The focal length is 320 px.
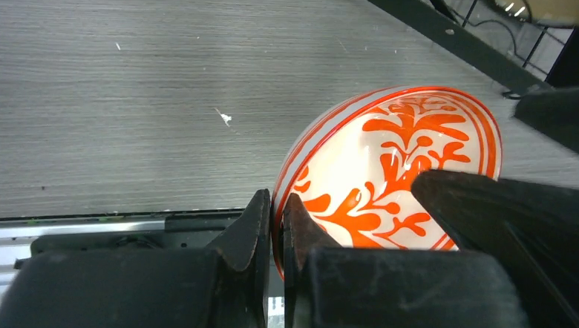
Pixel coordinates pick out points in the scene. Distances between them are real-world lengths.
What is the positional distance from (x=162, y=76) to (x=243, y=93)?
0.082 meters

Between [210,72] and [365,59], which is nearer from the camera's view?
[210,72]

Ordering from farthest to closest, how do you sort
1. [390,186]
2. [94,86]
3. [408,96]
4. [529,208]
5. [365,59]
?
[365,59]
[94,86]
[390,186]
[408,96]
[529,208]

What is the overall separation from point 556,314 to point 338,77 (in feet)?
0.940

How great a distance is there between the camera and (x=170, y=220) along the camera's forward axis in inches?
13.46

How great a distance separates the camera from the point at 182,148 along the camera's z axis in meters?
0.331

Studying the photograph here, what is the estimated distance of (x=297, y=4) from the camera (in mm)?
322

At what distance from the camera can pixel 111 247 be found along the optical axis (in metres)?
0.322

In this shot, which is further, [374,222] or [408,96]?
[374,222]

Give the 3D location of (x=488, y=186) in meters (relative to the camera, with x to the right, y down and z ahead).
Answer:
(0.063, 0.007, 0.103)

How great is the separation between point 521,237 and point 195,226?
0.306 metres

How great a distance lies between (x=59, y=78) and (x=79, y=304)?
13.58 inches

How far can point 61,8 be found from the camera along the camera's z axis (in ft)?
0.931

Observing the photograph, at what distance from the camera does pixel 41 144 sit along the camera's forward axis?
30.4 cm

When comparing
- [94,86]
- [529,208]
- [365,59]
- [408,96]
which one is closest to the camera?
[529,208]

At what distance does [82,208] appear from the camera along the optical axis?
0.324 m

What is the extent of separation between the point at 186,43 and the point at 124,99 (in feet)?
0.273

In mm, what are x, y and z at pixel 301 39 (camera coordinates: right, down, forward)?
(12, -128, 330)

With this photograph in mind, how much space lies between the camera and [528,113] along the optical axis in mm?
157

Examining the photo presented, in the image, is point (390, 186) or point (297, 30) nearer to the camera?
point (390, 186)

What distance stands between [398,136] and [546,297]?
9.6 centimetres

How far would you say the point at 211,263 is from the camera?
0.034 metres

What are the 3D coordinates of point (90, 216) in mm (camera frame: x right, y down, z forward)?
(-208, 55, 327)
